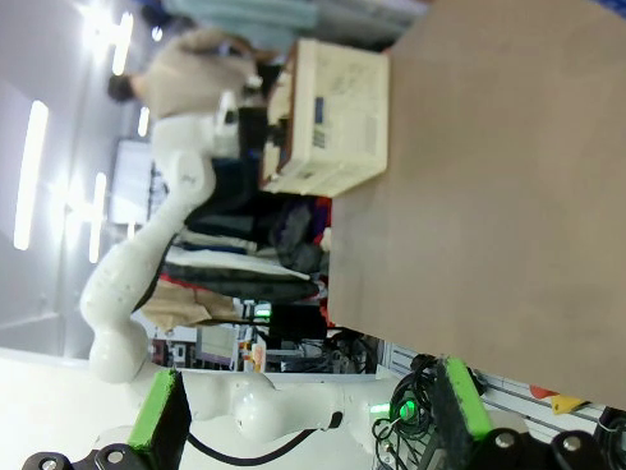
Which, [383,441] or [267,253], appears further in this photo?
[267,253]

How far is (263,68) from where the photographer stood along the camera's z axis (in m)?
2.660

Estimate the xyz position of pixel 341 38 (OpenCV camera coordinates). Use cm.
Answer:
(14.6, -96.7, 215.3)

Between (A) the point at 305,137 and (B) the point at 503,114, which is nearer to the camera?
(B) the point at 503,114

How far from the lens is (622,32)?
1.095ft

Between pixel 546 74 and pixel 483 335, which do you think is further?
pixel 483 335

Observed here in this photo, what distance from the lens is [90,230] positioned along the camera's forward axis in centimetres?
403.5

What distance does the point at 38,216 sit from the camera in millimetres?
3096

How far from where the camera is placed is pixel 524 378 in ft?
1.480

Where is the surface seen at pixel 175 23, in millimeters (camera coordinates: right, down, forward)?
(-793, -1230, 2427)

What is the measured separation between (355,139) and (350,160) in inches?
1.69

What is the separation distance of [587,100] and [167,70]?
97.95 inches

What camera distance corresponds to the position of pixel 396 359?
3.376 feet

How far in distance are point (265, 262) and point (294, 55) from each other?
4.221ft

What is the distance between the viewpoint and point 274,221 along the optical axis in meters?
2.143

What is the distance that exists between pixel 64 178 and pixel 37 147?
1.600ft

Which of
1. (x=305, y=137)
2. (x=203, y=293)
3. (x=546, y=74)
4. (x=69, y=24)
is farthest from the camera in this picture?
(x=69, y=24)

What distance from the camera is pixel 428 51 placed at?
74.4 centimetres

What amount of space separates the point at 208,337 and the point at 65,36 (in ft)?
8.745

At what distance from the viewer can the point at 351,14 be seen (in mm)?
2041

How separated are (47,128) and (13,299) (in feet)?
4.314

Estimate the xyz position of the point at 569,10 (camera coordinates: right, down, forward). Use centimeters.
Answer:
(27.7, -23.9, 40.5)

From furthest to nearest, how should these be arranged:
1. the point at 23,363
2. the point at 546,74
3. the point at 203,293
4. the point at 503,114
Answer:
the point at 203,293, the point at 23,363, the point at 503,114, the point at 546,74
